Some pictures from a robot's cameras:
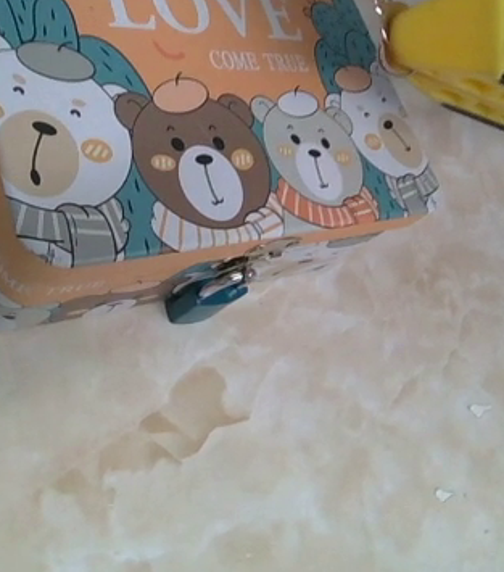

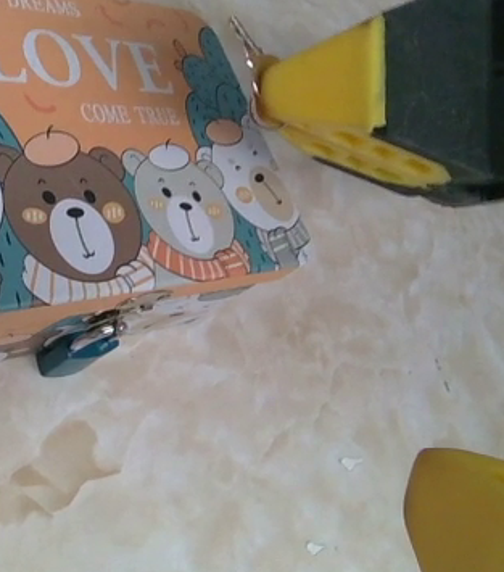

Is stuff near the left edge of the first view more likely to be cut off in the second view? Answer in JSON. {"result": "yes"}
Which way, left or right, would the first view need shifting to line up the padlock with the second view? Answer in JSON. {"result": "left"}
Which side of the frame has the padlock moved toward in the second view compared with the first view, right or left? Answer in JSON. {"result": "left"}
